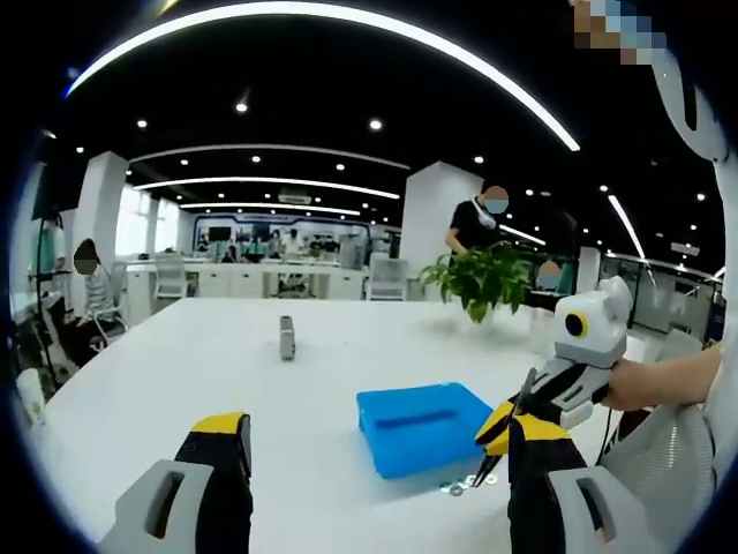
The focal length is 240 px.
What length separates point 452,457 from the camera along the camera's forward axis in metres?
0.238

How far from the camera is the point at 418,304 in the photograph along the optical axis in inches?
50.60

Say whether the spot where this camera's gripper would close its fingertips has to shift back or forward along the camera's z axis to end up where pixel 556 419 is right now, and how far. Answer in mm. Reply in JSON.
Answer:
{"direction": "forward", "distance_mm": 23}

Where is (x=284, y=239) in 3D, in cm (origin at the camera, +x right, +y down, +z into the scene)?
(-220.5, -139.9, 503.5)

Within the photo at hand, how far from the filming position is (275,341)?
1.904 feet

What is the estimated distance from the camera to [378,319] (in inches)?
35.97

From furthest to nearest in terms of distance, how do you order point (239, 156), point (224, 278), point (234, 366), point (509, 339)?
point (239, 156) → point (224, 278) → point (509, 339) → point (234, 366)

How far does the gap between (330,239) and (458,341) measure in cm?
494.8

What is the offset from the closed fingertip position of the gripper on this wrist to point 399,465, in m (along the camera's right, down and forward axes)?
(0.015, 0.114, 0.099)

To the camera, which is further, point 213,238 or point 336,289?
point 213,238

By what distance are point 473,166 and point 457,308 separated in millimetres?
3125

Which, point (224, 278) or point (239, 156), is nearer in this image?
point (224, 278)

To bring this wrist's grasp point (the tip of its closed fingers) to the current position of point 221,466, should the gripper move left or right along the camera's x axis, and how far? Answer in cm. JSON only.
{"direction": "left", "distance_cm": 5.4}

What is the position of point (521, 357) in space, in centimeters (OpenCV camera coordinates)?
(40.7, 16.2, 61.7)

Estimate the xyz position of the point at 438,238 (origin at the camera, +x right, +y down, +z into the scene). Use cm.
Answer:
(77.8, -87.6, 322.7)

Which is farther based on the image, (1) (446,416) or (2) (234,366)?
(2) (234,366)

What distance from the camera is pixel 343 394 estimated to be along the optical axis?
0.390 m

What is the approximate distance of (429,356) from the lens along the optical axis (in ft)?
1.966

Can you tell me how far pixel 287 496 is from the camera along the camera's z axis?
0.563 feet

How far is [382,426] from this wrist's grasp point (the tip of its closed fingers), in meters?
0.224

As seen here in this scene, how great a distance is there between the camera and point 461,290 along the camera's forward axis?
757mm

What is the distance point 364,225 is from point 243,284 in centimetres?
356.7

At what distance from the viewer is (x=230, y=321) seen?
0.664m

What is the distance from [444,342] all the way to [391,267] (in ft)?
8.159

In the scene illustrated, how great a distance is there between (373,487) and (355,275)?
2751 mm

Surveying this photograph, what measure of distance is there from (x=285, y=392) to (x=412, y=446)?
0.222 m

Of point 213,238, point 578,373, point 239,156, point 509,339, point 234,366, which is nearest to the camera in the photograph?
point 578,373
